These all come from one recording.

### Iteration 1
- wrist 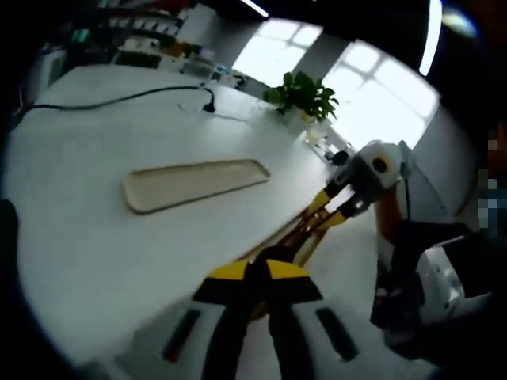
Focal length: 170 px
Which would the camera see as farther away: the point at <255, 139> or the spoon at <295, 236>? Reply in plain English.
I think the point at <255, 139>.
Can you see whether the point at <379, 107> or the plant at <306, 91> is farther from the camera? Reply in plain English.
The point at <379, 107> is farther.

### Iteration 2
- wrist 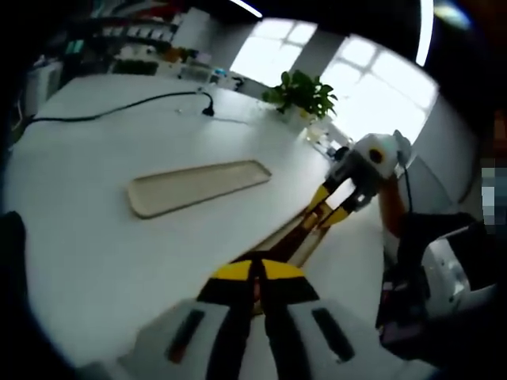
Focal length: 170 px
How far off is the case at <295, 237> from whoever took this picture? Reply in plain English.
Around 210 mm.
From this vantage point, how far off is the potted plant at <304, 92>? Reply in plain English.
I'd estimate 822 mm.
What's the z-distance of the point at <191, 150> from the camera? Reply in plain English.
Roughly 257 mm.
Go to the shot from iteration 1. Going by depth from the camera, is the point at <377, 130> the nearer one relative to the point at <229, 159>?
No
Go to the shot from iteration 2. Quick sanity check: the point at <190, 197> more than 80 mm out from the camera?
Yes
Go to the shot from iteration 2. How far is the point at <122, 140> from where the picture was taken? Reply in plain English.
186 mm from the camera.
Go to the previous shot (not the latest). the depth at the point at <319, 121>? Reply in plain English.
Close to 913 mm.
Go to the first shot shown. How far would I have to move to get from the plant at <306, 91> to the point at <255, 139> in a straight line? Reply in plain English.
About 637 mm apart.
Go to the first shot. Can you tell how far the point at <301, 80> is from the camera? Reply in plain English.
799 mm from the camera.
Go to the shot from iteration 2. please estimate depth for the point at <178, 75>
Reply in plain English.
It's 2007 mm away.
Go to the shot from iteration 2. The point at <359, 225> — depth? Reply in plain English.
It's about 357 mm away.
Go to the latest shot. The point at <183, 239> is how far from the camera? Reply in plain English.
140 mm from the camera.
